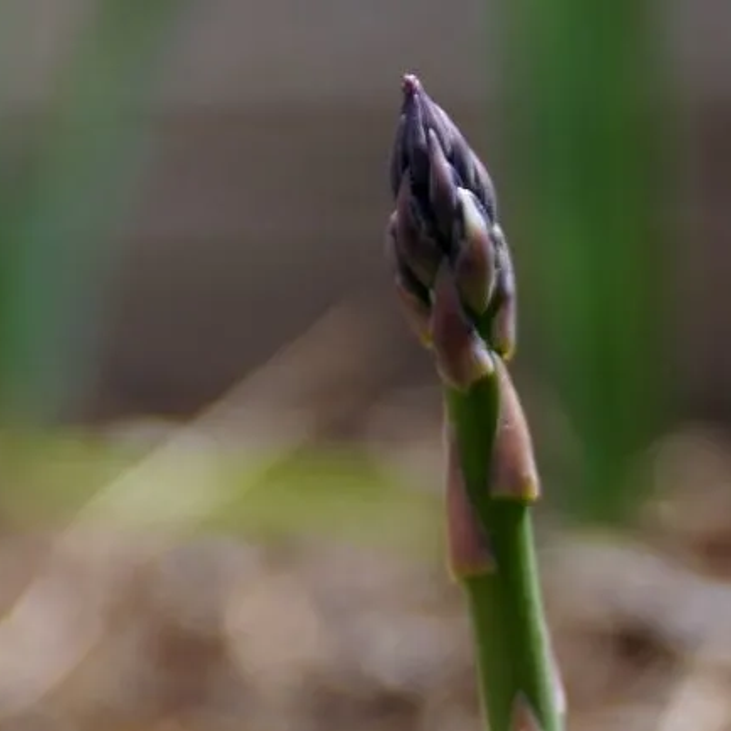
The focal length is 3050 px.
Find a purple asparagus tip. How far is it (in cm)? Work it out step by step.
Position in the image: (448, 242)
Endpoints: (416, 75), (471, 379)
Size in pixels = √((471 - 416)² + (379 - 75)²) = 309 px
True size ≈ 3.1 cm
Depth = focal length · true size / size in pixels = 3050 · 3.1 / 309 = 30.6 cm
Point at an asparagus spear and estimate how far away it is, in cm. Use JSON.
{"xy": [508, 642], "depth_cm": 30.5}
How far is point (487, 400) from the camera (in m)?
0.299
